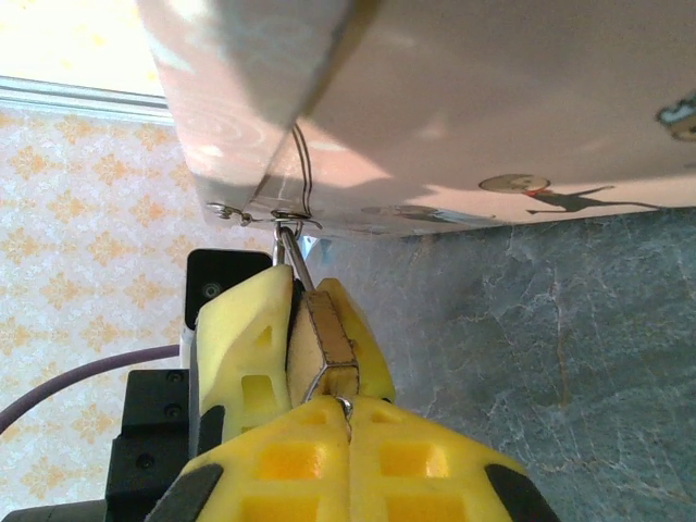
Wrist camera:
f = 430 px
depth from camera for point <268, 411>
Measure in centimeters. 11.0 cm
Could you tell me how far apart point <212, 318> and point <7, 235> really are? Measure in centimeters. 76.5 cm
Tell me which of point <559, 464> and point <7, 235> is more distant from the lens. point <7, 235>
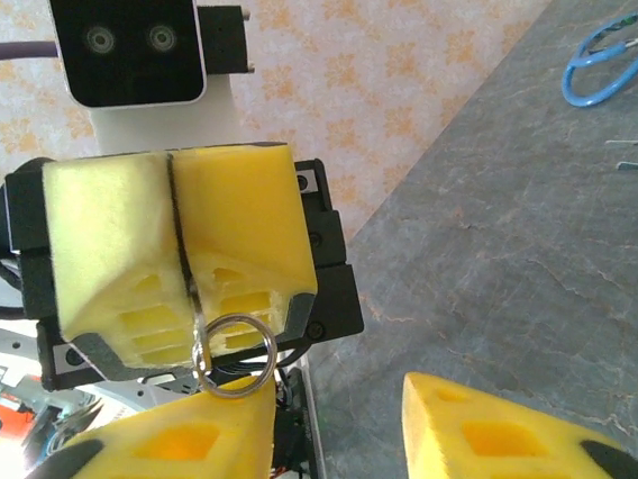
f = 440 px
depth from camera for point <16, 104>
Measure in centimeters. 60.7 cm
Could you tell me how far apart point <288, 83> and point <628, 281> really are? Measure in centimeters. 51.0 cm
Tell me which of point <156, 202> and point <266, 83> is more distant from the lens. point <266, 83>
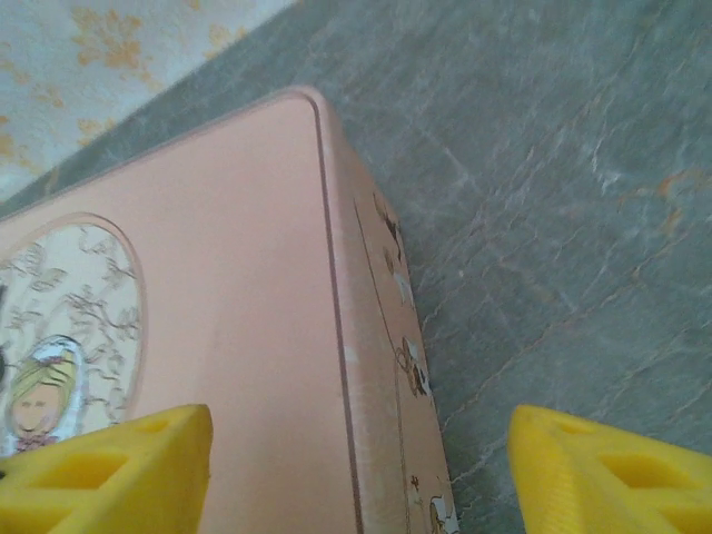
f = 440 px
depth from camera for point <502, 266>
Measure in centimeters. 18.5 cm
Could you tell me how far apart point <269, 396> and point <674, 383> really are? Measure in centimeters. 13.6 cm
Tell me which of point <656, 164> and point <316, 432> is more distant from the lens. point <656, 164>
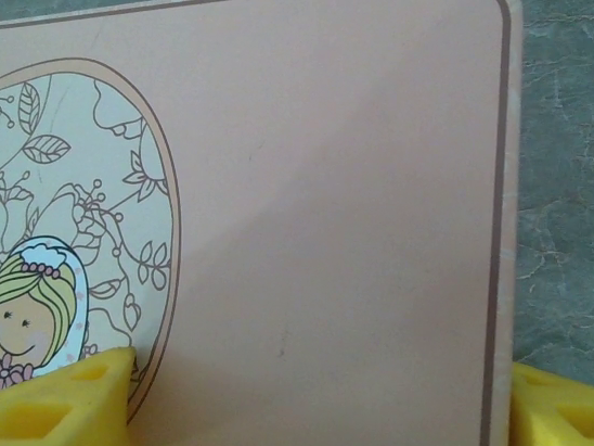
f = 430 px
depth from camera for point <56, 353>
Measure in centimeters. 10.1 cm
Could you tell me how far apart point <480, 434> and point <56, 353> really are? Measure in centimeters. 9.3 cm
